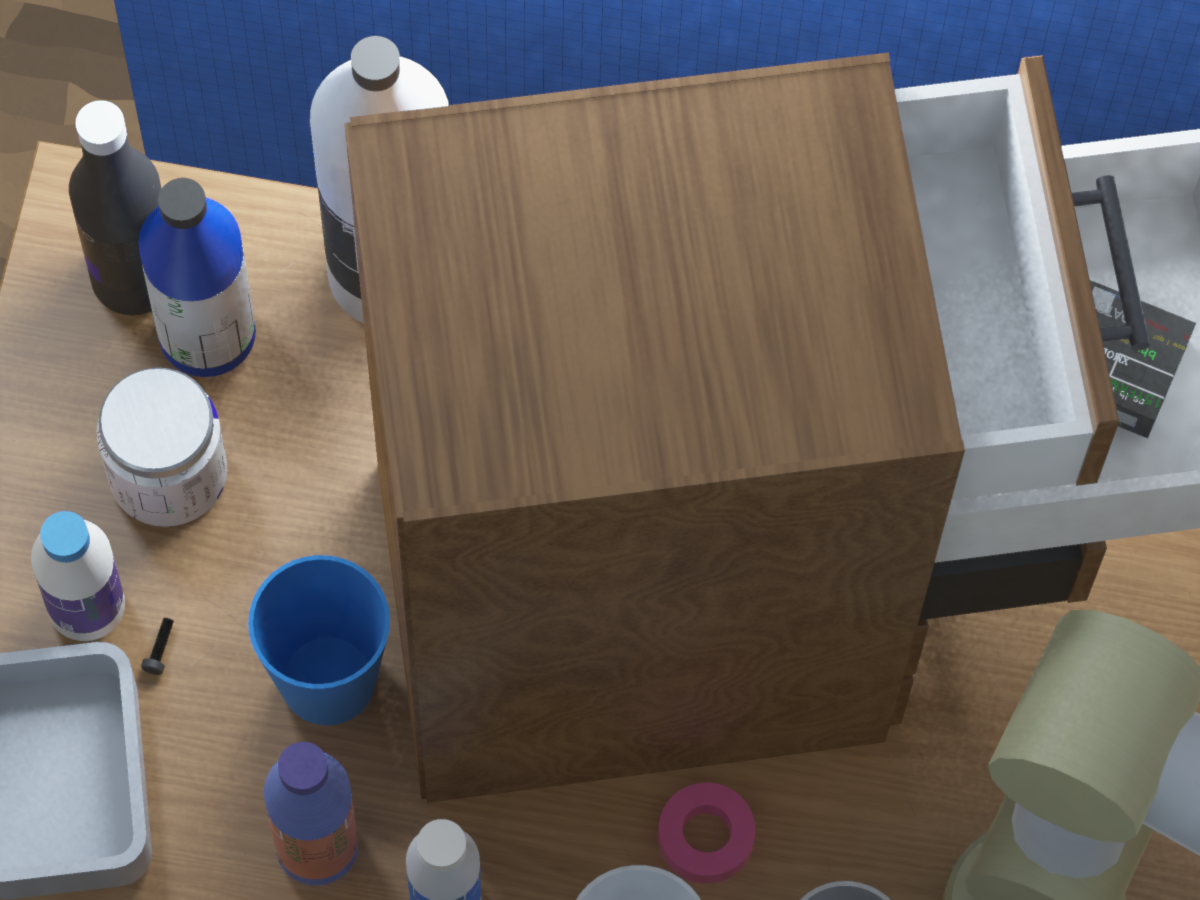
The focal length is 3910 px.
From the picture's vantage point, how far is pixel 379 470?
100.67 inches

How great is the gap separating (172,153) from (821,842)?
3.128ft

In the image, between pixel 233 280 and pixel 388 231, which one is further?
pixel 233 280

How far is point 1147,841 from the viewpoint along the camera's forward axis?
235.1 centimetres

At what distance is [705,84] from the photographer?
2172mm

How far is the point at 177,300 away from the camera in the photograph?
2537mm

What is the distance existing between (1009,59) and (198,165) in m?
0.743

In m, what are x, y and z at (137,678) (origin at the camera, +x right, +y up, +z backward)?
(-0.304, -0.150, -2.569)

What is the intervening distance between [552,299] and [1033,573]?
1.253ft

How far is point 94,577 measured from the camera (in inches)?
98.12

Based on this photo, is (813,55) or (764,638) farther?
(813,55)

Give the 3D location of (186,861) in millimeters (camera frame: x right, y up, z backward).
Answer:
(-267, -266, -2522)

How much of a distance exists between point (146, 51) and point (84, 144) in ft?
1.854

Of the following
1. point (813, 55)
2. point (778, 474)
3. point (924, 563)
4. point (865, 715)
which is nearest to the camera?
point (778, 474)

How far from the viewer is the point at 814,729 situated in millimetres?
2512

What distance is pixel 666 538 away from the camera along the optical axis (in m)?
2.150

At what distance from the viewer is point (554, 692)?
236.8 cm

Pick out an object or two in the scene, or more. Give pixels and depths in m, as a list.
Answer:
- jar (161, 447): 2.526 m
- bolt (158, 649): 2.566 m
